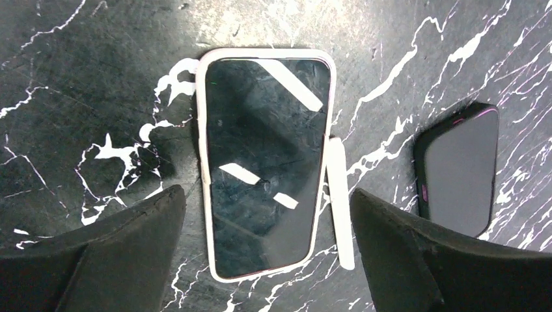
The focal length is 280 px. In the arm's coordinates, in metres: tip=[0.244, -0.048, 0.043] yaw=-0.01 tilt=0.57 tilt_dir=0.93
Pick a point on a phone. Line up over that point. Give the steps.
Phone: at (265, 92)
Where the gripper would land: (254, 175)
Gap right in the picture ≈ 0.007 m
Gap up in the picture ≈ 0.048 m
Picture right, in the arm's axes = (cos(yaw), sin(yaw)) = (cos(-0.01), sin(-0.01)) = (1.000, -0.010)
Picture up, in the arm's axes = (-sin(yaw), cos(yaw)) = (0.010, 1.000)
Move = gap right · picture right + gap up · picture up = 0.007 · (1.000, -0.010) + 0.048 · (0.010, 1.000) = (0.007, 0.048) m
Goal = tip + move = (0.244, -0.048) + (0.007, 0.048) = (0.251, 0.000) m
Distance to move = √(0.007² + 0.048²) = 0.049 m
Lined up already (within 0.02 m)? 0.049 ≥ 0.02, so no
